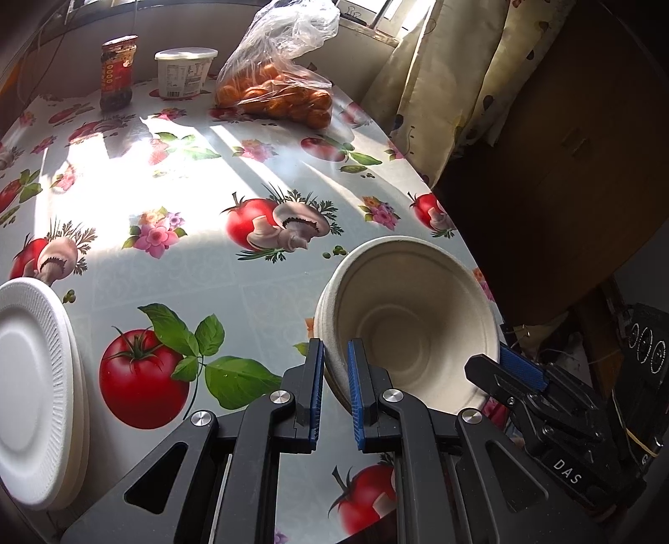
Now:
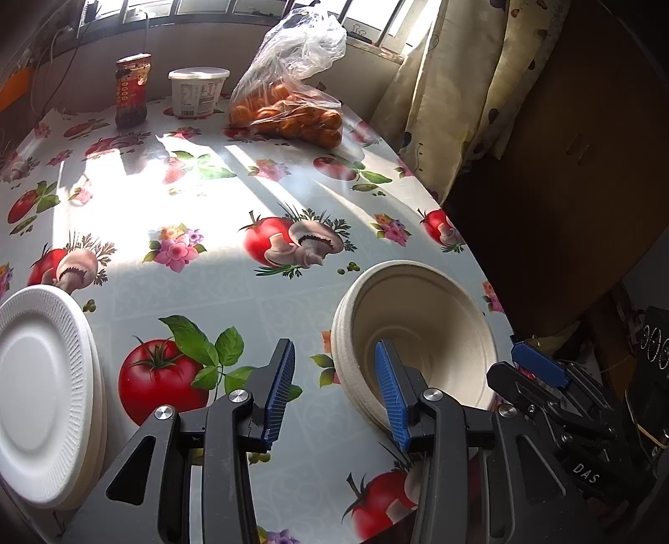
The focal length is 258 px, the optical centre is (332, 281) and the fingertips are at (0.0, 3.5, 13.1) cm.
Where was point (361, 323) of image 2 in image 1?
[349, 307]
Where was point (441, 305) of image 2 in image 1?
[439, 282]
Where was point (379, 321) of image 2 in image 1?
[370, 302]
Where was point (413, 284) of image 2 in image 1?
[407, 261]
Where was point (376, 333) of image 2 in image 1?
[367, 315]
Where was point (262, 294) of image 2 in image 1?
[245, 280]
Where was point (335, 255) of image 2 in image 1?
[321, 238]
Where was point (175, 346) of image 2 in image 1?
[155, 336]
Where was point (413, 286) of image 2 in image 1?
[408, 263]
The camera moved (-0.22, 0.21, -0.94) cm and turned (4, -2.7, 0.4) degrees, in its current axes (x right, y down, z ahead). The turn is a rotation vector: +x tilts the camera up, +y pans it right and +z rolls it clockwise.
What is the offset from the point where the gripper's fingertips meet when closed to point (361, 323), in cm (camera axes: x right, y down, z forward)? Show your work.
Match in image 1: (349, 307)
Lens distortion: small
With the camera's turn undone = (349, 307) rotated by (-4, 2.7, -0.4) degrees = (362, 325)
Disparity in y = 325 - 323 = 2 px, too small to triangulate
Depth by eye ~ 18.1 cm
Right of the camera = (x - centre x) * depth / focal length = (361 - 332) * 18.1 / 258 = 2.0 cm
Down from the camera = (y - centre y) * depth / focal length = (323 - 281) * 18.1 / 258 = 2.9 cm
From the fingertips = (right, down, depth) - fingertips = (2.0, 2.9, 18.1) - (0.0, 3.5, 13.1) = (2.0, -0.6, 5.0) cm
Between the fingers? no
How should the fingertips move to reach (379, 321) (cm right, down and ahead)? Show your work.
Match in image 1: (370, 302)
Lens distortion: small
With the camera's turn undone = (370, 302) rotated by (-4, 2.7, -0.4) degrees = (383, 320)
Disparity in x = 383 - 379 = 4 px, too small to triangulate
Depth by eye ~ 19.4 cm
Right of the camera = (x - centre x) * depth / focal length = (379 - 332) * 19.4 / 258 = 3.5 cm
Down from the camera = (y - centre y) * depth / focal length = (321 - 281) * 19.4 / 258 = 3.0 cm
From the fingertips = (right, down, depth) - fingertips = (3.5, 3.0, 19.4) - (0.0, 3.5, 13.1) = (3.5, -0.5, 6.3) cm
Between the fingers? no
